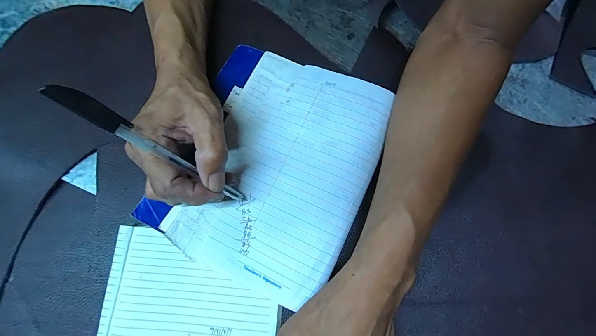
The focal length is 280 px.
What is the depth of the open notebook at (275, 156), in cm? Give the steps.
Opposite edges: (322, 67), (215, 270)
True span across the line of sight: about 21.3 cm
Apparent span = sqrt((322 - 215)^2 + (270 - 67)^2) = 229 px
Distance = focal length * true span / apparent span = 280 * 21.3 / 229 = 26.0 cm
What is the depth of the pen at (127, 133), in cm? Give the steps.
Opposite edges: (48, 85), (244, 197)
True span across the line of sight: about 16.6 cm
Apparent span = sqrt((244 - 48)^2 + (197 - 85)^2) = 226 px
Distance = focal length * true span / apparent span = 280 * 16.6 / 226 = 20.6 cm
